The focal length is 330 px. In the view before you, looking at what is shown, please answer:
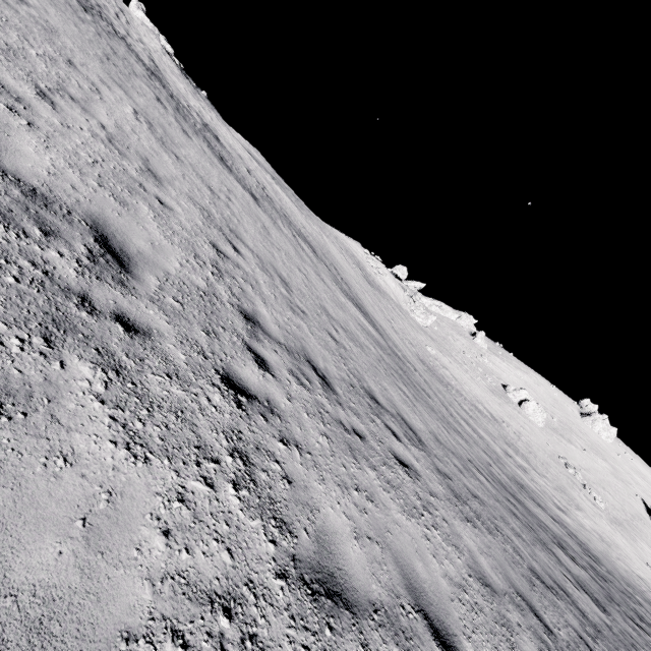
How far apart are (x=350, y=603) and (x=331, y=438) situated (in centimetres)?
216

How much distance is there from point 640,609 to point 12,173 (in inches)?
1170

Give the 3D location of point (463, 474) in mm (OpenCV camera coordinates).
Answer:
(4254, 4600, 10047)

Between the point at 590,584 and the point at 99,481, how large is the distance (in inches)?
699

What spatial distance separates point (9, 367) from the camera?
2.13 meters

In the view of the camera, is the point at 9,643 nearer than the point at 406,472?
Yes

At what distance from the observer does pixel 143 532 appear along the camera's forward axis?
6.68ft

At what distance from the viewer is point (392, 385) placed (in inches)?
455

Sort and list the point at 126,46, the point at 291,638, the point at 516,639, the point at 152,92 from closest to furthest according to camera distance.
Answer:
1. the point at 291,638
2. the point at 516,639
3. the point at 152,92
4. the point at 126,46

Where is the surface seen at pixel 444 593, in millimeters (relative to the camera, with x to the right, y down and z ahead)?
(1507, 3410, 4141)

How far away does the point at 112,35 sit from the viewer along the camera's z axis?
1418 cm

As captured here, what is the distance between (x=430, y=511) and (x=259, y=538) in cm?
427

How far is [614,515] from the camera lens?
133 ft

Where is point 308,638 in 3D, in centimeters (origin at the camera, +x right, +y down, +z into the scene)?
(-12, 225, 235)

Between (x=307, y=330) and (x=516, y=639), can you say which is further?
(x=307, y=330)

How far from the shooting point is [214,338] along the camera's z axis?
174 inches

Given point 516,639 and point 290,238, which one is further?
point 290,238

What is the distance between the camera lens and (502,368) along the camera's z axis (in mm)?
64125

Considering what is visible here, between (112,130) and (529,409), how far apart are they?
2300 inches

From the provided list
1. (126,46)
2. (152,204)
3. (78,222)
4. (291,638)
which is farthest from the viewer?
(126,46)

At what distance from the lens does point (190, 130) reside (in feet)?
45.4

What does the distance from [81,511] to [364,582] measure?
2.65m

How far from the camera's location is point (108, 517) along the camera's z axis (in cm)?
195
